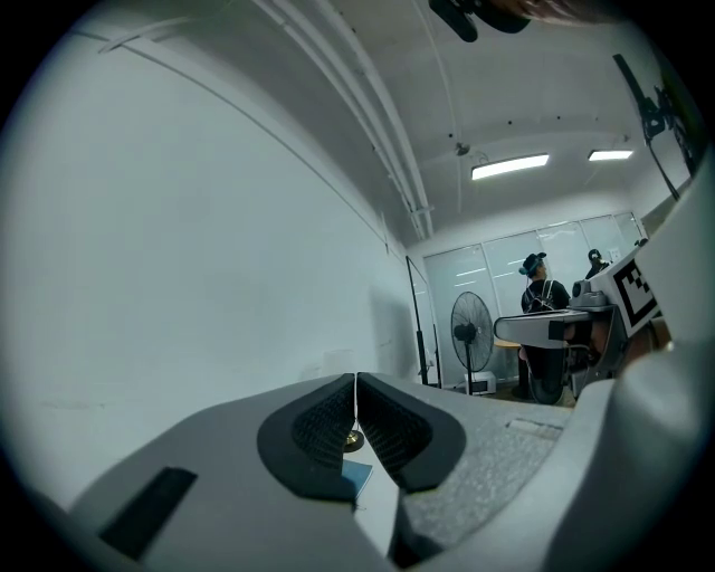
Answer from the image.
1. Give an estimate of the distance between the spot at (480, 219) and the spot at (273, 223). In centimetres, please.
324.8
2. Of the two, the spot at (249, 297) and the spot at (402, 159), which one is farther back?
spot at (402, 159)
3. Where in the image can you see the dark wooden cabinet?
No dark wooden cabinet in view
